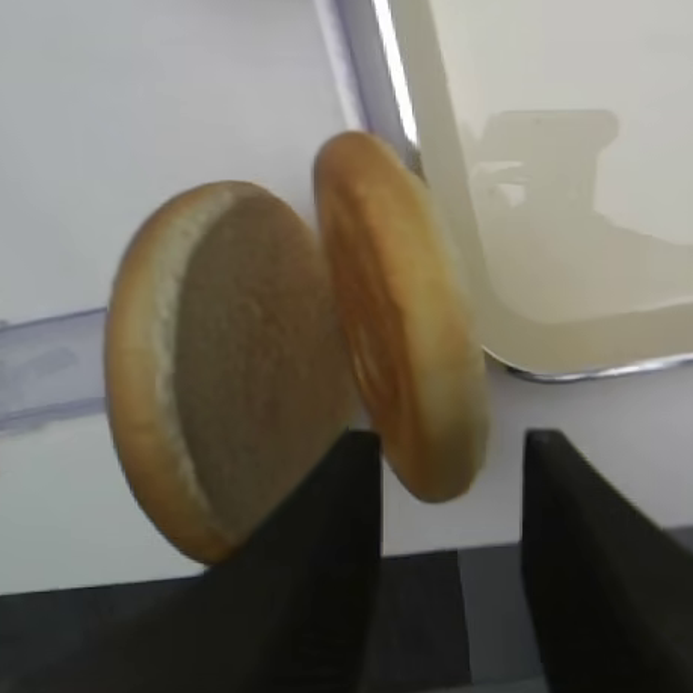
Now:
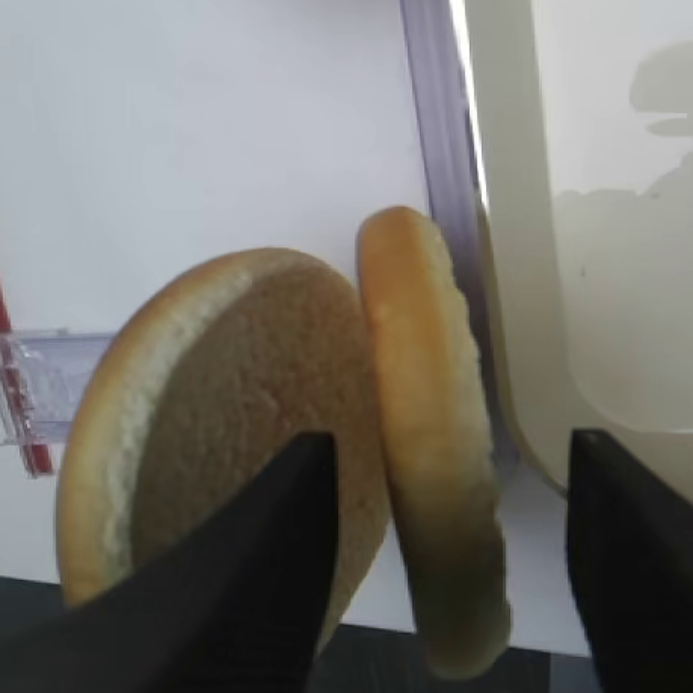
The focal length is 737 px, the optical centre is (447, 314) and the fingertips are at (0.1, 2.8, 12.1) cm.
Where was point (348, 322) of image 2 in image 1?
[303, 253]
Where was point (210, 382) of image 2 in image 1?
[213, 280]
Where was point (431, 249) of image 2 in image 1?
[393, 154]
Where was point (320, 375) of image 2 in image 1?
[288, 294]
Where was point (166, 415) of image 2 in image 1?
[189, 297]
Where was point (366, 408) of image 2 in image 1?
[324, 330]
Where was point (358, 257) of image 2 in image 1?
[317, 181]
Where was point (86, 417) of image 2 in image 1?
[125, 296]
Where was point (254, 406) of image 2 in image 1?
[245, 309]
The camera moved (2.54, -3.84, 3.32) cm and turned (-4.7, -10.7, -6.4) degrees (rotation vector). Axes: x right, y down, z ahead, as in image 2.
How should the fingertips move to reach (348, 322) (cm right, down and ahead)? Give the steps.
Same point in image 1: (303, 253)
Lens distortion: small
Without the rotation = (303, 253) rotated by (4.7, 10.7, 6.4) degrees = (452, 185)
Shift in y = 185 - 322 = -137 px
Pixels from centre = 185 - 314 = -129 px
Depth = (focal length × move down - pixels from centre × move ahead) / shift = (737 × (-3.84) - (-129) × 3.32) / (-137) = (-2830.08 - (-428.28)) / (-137) = -2401.8 / (-137) = 17.5 cm
Right of the camera = (x - centre x) × depth / focal length = (348 - 447) × 17.5 / 737 = -2.4 cm
Down from the camera = (y - centre y) × depth / focal length = (322 - 314) × 17.5 / 737 = 0.2 cm
Offset = (right, down, depth) - fingertips = (-2.4, 0.2, 17.5) - (0.1, 2.8, 12.1) = (-2.5, -2.6, 5.4) cm
If I closed now, would that point be between the fingertips? no
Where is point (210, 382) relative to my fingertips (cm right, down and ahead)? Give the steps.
Same point in image 1: (213, 280)
Lens distortion: small
Without the rotation = (213, 280) rotated by (4.7, 10.7, 6.4) degrees = (364, 204)
Shift in y = 204 - 382 = -178 px
Pixels from centre = 204 - 314 = -110 px
Depth = (focal length × move down - pixels from centre × move ahead) / shift = (737 × (-3.84) - (-110) × 3.32) / (-178) = (-2830.08 - (-365.2)) / (-178) = -2464.88 / (-178) = 13.8 cm
Right of the camera = (x - centre x) × depth / focal length = (210 - 447) × 13.8 / 737 = -4.4 cm
Down from the camera = (y - centre y) × depth / focal length = (382 - 314) × 13.8 / 737 = 1.3 cm
Offset = (right, down, depth) - fingertips = (-4.4, 1.3, 13.8) - (0.1, 2.8, 12.1) = (-4.5, -1.5, 1.7) cm
If I closed now, would that point be between the fingertips? no
